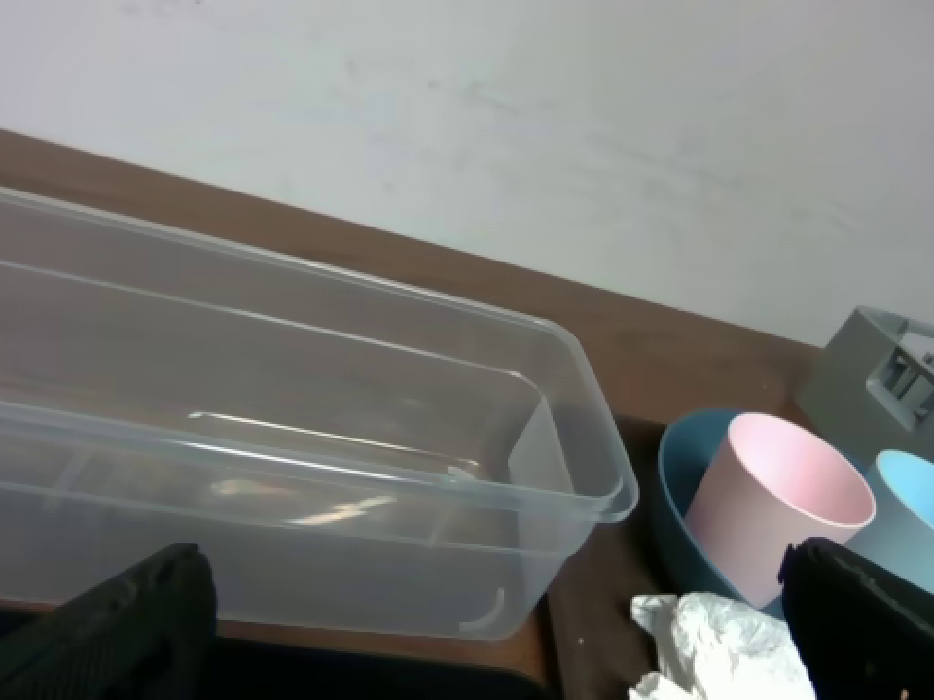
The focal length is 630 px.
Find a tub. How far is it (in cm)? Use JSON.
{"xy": [257, 333], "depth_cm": 29.8}
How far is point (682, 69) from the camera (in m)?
0.539
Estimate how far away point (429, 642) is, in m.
0.261
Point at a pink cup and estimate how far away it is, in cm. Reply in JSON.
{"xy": [775, 508], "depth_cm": 27.9}
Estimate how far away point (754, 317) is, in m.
0.692
